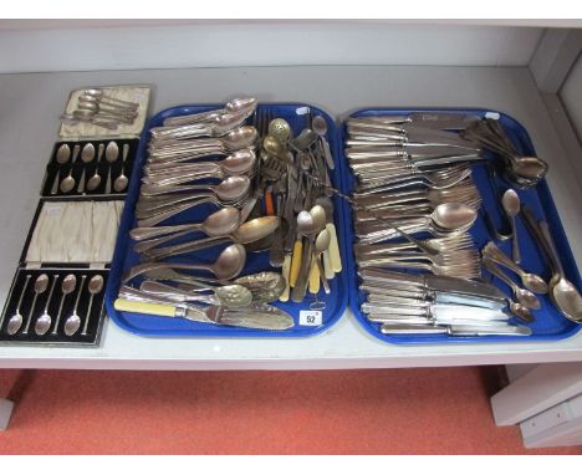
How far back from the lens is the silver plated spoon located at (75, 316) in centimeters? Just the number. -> 103.6
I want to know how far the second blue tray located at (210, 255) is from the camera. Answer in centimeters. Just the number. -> 109.2
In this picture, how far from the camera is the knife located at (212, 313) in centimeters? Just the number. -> 102.1
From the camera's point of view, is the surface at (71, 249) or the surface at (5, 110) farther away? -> surface at (5, 110)
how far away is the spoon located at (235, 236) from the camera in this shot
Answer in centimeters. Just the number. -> 108.4
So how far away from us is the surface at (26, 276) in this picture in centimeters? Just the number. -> 107.7
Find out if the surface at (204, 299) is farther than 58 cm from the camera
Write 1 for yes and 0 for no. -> 1
